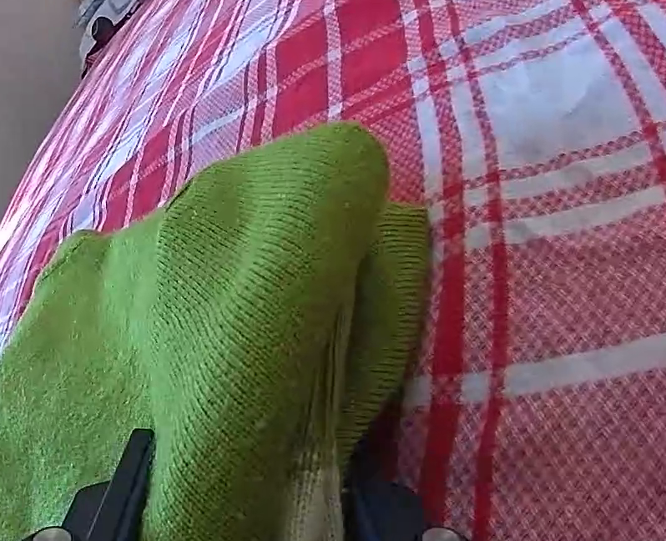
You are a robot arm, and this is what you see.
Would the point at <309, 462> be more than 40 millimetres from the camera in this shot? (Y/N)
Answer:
Y
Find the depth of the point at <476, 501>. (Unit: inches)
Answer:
approximately 3.5 inches
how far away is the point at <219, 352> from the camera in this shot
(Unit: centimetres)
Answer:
approximately 9.6 centimetres
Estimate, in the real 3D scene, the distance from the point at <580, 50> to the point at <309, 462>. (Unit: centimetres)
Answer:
approximately 13.1 centimetres
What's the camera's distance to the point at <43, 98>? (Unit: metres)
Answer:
approximately 1.856 metres
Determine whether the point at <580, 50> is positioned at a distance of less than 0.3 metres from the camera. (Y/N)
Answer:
Y
